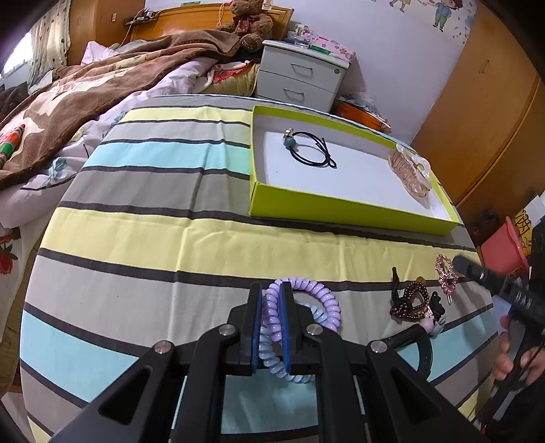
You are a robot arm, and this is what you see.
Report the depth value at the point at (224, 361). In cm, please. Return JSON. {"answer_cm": 6.2}
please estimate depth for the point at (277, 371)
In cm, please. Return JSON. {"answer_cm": 10.4}
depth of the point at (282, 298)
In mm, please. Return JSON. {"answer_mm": 103}
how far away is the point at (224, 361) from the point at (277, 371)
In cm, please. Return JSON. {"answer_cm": 5.9}
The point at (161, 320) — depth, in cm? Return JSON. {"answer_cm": 10.8}
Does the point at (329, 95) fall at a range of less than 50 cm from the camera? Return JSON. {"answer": false}
